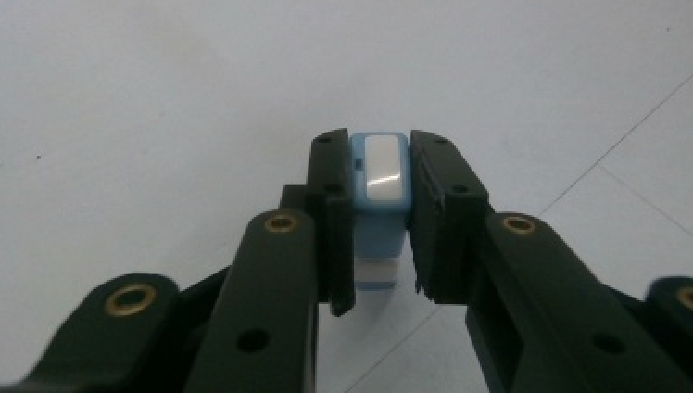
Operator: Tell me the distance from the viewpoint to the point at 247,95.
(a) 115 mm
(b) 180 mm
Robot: b
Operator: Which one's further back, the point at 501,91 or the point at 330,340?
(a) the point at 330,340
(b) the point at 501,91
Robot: b
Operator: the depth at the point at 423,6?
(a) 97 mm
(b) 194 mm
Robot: b
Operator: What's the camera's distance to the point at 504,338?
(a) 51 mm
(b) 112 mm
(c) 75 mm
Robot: c
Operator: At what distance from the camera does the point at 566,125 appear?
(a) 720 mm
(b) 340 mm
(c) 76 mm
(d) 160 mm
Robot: d
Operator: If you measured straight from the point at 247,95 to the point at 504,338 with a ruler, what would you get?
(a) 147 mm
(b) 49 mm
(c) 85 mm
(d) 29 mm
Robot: a
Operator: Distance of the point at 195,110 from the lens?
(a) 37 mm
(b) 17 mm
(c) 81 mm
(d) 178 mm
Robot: d
